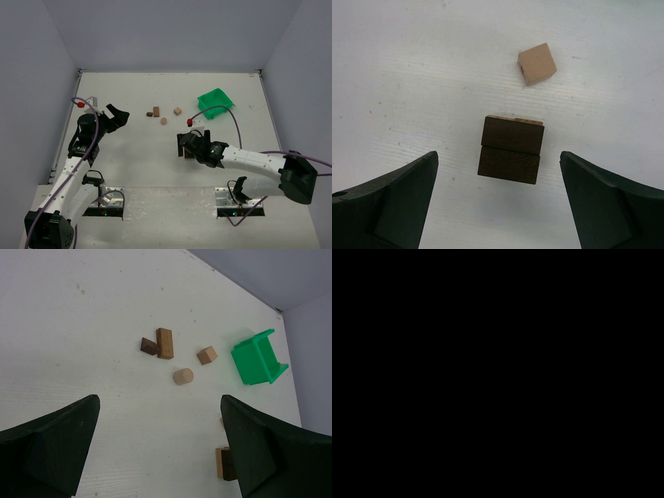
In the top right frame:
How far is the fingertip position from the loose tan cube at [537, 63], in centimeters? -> 9.9 centimeters
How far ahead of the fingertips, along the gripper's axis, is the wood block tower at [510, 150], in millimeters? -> 29 millimeters
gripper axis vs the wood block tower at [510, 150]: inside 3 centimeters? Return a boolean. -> False
